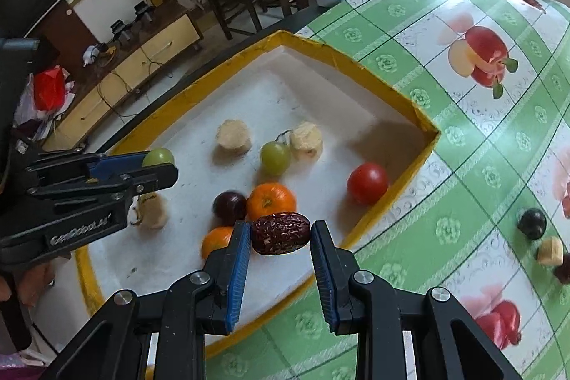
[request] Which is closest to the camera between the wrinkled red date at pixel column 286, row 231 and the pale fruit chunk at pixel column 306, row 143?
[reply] the wrinkled red date
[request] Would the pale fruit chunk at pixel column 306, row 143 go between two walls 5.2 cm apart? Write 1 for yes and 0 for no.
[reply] 1
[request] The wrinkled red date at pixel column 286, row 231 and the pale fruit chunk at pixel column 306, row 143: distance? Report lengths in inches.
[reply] 3.8 in
